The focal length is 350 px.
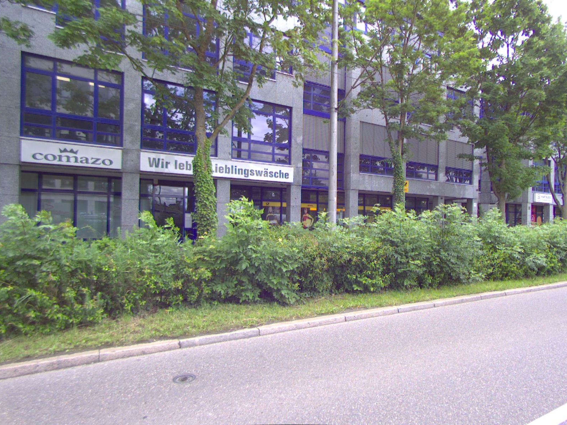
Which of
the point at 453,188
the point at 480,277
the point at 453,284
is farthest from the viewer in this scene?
the point at 453,188

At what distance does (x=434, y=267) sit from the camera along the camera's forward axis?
7598mm

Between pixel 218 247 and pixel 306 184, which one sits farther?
pixel 306 184

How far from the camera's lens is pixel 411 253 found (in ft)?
23.7

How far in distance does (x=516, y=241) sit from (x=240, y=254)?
846 centimetres

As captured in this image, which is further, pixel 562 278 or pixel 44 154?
pixel 44 154

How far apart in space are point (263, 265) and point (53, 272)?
2.77 metres

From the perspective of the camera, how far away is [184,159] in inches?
570

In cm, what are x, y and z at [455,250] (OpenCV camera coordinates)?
(372, 80, 745)

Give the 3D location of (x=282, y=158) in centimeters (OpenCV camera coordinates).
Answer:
(-4, -253, 1715)

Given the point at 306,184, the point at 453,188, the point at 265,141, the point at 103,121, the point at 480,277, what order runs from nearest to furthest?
the point at 480,277, the point at 103,121, the point at 265,141, the point at 306,184, the point at 453,188

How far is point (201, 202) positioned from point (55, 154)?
583 centimetres

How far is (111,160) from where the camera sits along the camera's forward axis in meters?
13.2

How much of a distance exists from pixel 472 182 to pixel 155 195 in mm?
21099

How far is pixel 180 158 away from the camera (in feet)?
47.3

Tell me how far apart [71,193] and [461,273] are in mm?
15193

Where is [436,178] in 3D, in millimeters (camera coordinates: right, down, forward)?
(10014, -2131, 22600)

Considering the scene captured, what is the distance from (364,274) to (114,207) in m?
12.8

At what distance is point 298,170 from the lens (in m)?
17.4

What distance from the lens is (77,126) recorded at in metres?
12.9

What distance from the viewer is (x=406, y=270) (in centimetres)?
697

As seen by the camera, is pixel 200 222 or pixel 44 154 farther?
pixel 44 154

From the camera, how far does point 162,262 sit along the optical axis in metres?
5.10
